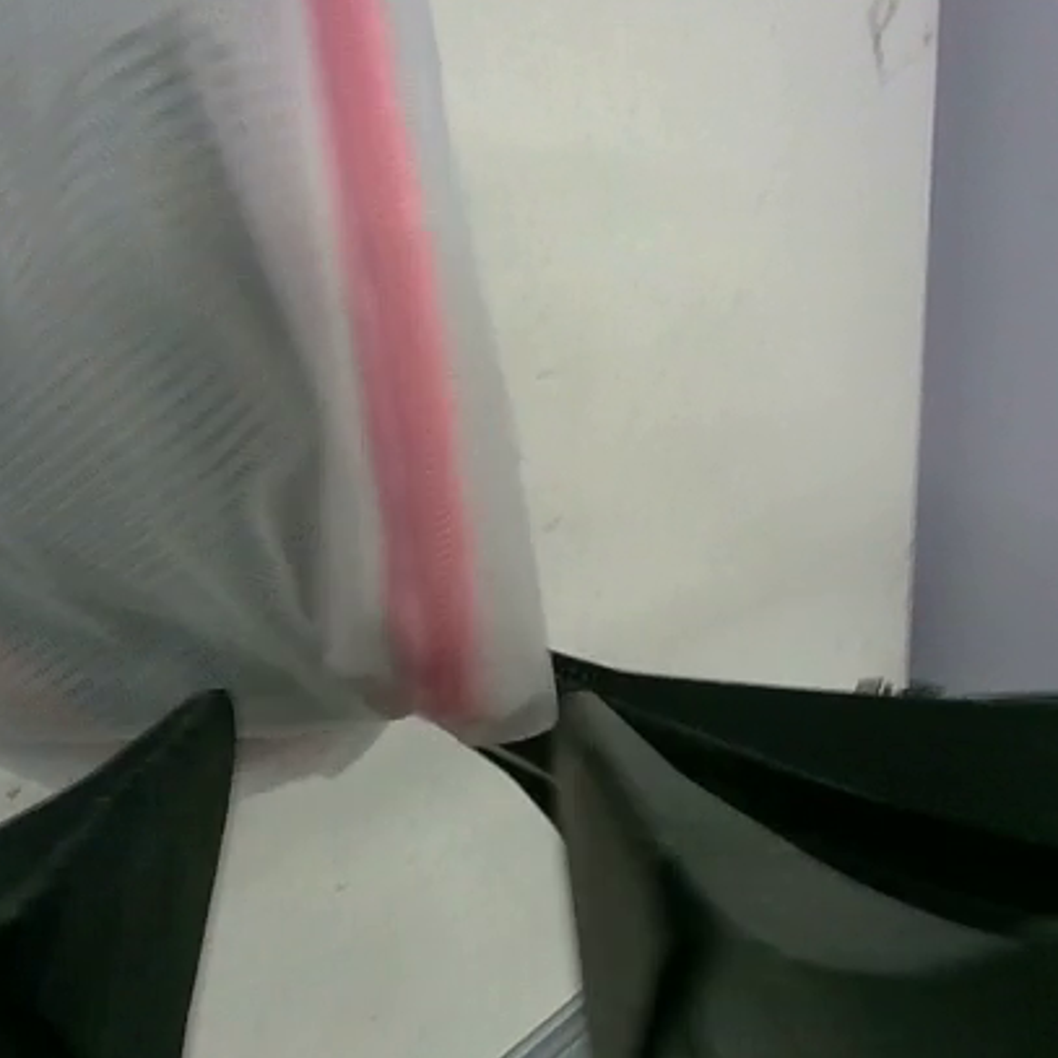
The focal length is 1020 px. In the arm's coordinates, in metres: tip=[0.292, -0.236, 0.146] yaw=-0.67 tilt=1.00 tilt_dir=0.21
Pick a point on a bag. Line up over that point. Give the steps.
Bag: at (120, 391)
Going straight down, the gripper lands at: (16, 574)
Error right in the image: about -0.027 m (measured parallel to the ground, though from here the point appears right of the landing spot)
Error up in the image: about 0.044 m
Image right, in the arm's axes = (cos(yaw), sin(yaw)) = (cos(-0.67), sin(-0.67)) = (0.784, -0.621)
Image up, in the arm's axes = (-sin(yaw), cos(yaw)) = (0.621, 0.784)
Move = error right * image right + error up * image up = -0.027 * (0.784, -0.621) + 0.044 * (0.621, 0.784) = (0.006, 0.051) m
Target = tip + move = (0.292, -0.236) + (0.006, 0.051) = (0.298, -0.185) m
Length of the move = sqrt(0.006^2 + 0.051^2) = 0.051 m
Lined up to begin with (within 0.02 m)? 0.051 >= 0.02, so no
